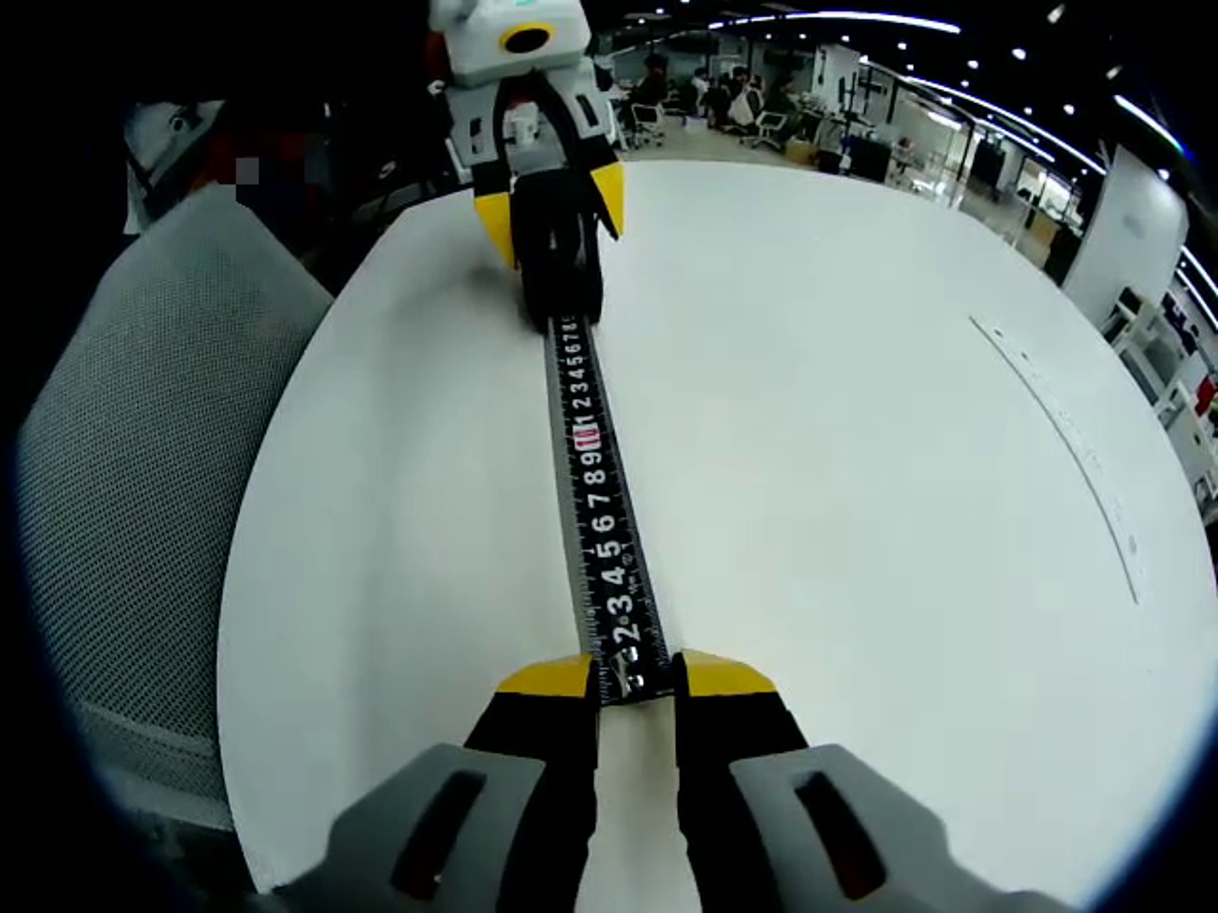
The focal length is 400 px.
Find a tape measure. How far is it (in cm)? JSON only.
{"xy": [611, 584], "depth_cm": 12.7}
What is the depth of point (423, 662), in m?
0.12
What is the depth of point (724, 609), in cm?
13.5
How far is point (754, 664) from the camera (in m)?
0.12
